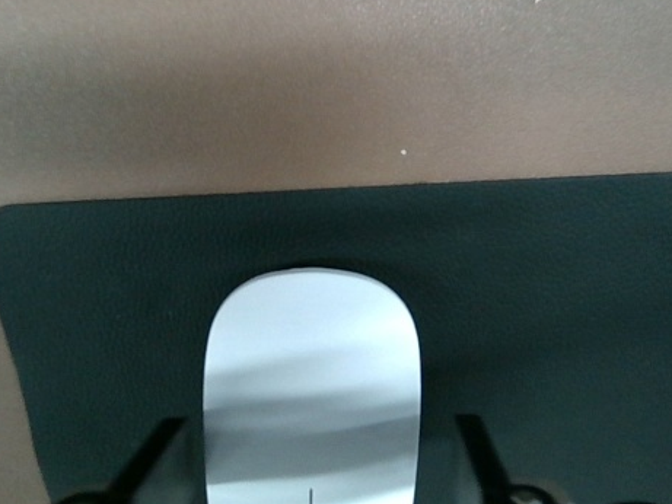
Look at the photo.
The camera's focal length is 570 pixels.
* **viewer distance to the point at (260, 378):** 14.9 centimetres
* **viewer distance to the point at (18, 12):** 13.5 centimetres
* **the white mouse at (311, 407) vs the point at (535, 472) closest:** the white mouse at (311, 407)
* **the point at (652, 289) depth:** 16.3 centimetres
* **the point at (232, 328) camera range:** 14.8 centimetres
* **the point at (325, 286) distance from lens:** 14.7 centimetres
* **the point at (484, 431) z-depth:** 14.3 centimetres
